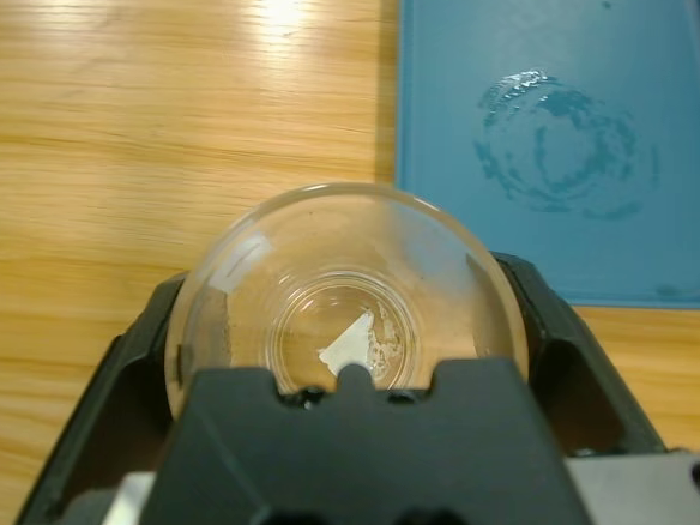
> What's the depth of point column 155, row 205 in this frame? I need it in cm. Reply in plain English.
16.0 centimetres from the camera.
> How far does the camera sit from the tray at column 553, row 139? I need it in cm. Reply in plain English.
It's 17.4 centimetres away.
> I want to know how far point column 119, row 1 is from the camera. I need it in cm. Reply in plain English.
18.1 centimetres, roughly.
